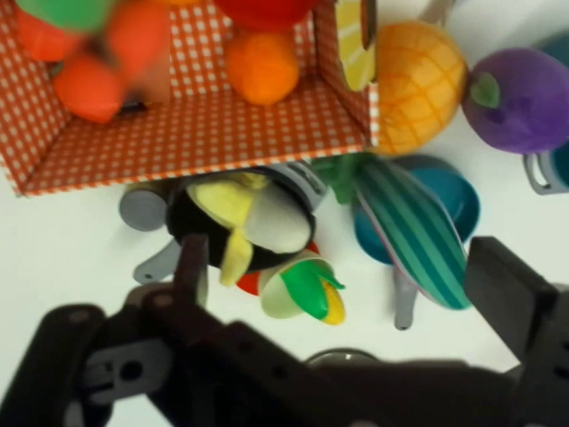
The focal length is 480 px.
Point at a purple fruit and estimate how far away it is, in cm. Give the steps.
Pixel: (523, 99)
Edge pixels: (510, 152), (536, 49)
Size in the image = √((536 - 510)² + (152 - 49)²) = 106 px
True size ≈ 6.8 cm
Depth = focal length · true size / size in the image = 480 · 6.8 / 106 = 30.8 cm
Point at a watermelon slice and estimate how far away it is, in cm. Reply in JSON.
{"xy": [410, 236], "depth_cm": 32.9}
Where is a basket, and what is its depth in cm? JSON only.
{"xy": [207, 140], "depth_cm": 36.0}
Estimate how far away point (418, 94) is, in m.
0.331
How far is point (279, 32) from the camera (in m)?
0.350
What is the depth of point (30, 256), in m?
0.517
